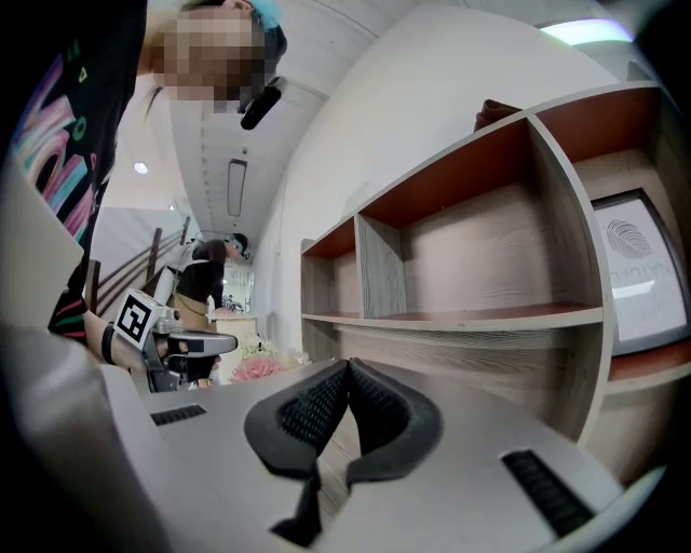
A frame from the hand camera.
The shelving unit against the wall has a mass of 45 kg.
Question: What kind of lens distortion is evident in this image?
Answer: Fisheye distortion with dark corners

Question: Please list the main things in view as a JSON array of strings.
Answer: ["black gripper fingers", "wooden shelving unit", "framed fingerprint picture", "pink flowers", "person in a patterned black top", "person in the background", "black and white square marker", "ceiling lights", "railing"]

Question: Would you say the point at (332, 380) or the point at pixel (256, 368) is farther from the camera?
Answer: point at pixel (256, 368)

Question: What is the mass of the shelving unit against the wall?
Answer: 45 kg

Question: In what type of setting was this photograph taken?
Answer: An indoor room with white walls

